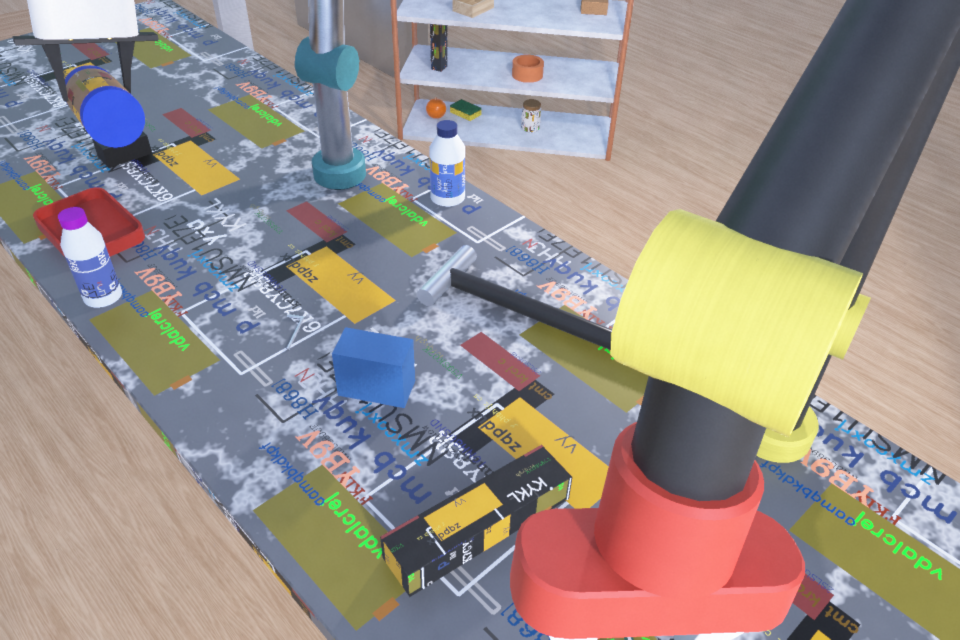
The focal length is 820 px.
Going straight from the hammer at <507, 299> to the block at <374, 367> covers 22.7 cm.
The camera's distance to the block at <374, 367> comes out to 90.7 cm.
Of the bottle at <104, 106> and pixel <534, 232>, the camera is farther from pixel <534, 232>.
Relative to the camera, the hammer at <507, 299> sits at a depth of 105.5 cm.
Seen from the camera, pixel <84, 153> lies at a depth of 133.2 cm.
The bottle at <104, 106> lies at a distance from pixel <460, 185> of about 57.6 cm.
Pixel <460, 185> lies at roughly 122.7 cm from the camera.
The camera sees pixel <885, 462> at a depth of 89.9 cm.
